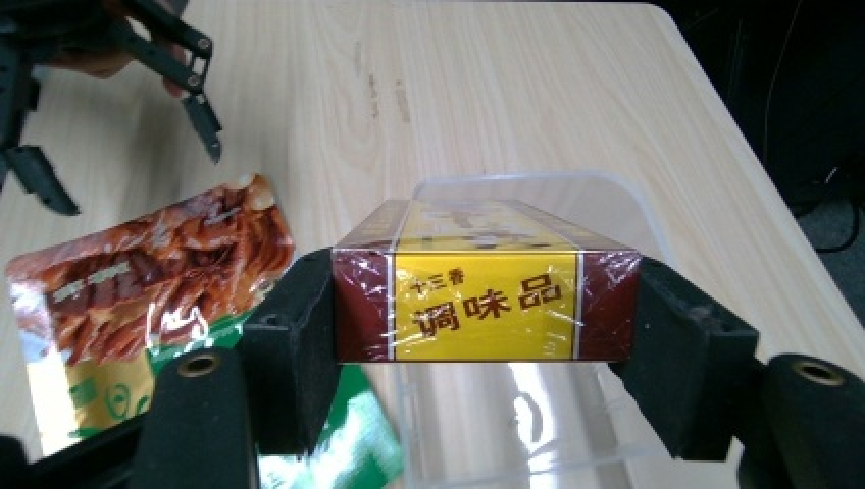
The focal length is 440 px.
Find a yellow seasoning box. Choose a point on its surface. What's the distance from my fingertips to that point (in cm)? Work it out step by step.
Where the fingertips would meet: pixel (466, 279), depth ≈ 11.2 cm
Yellow seasoning box: pixel (476, 280), depth ≈ 8.4 cm
Forward = object depth − fingertip depth = 8.4 − 11.2 = -2.8 cm
Right of the fingertips ≈ 0.0 cm
Down from the fingertips ≈ -0.2 cm
Total distance = √(forward² + right² + down²) = √((-2.8)² + 0.0² + (-0.2)²) = 2.8 cm
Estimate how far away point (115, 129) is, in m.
0.334
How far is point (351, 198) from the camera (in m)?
0.331
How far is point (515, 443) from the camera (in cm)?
26.4
